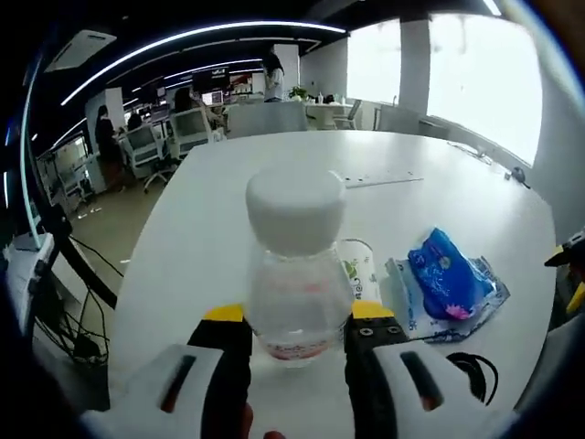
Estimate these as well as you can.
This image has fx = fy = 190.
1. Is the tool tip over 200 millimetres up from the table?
no
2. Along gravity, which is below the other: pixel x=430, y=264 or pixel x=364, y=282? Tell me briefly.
Pixel x=430, y=264 is lower.
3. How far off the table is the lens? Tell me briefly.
The camera is at 201 millimetres.
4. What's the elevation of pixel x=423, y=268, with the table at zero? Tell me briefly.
It's 23 millimetres up.
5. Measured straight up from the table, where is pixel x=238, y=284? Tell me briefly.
Its height is 0 millimetres.
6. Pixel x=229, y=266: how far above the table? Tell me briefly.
Its height is 0 millimetres.
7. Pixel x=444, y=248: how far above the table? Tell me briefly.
It's 45 millimetres up.
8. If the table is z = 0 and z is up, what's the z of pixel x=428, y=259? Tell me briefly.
It's 29 millimetres up.
